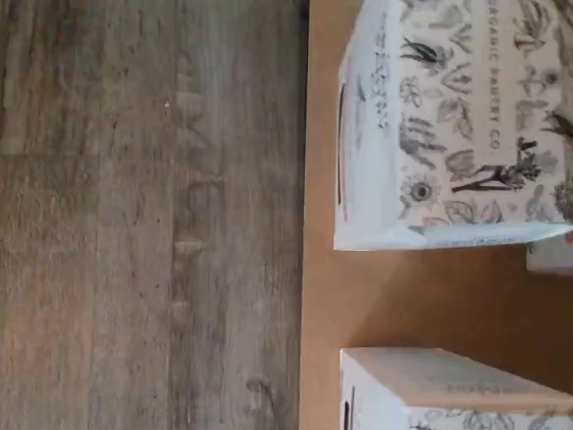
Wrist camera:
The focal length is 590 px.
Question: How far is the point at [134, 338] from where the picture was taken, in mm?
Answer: Approximately 438 mm.

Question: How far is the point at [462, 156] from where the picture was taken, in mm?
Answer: Approximately 200 mm.

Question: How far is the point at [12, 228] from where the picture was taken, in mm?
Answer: Approximately 440 mm.

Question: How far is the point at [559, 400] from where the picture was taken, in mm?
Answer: Approximately 195 mm.

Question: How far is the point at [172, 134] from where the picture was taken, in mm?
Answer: Approximately 454 mm.

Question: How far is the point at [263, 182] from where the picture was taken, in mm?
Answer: Approximately 455 mm.

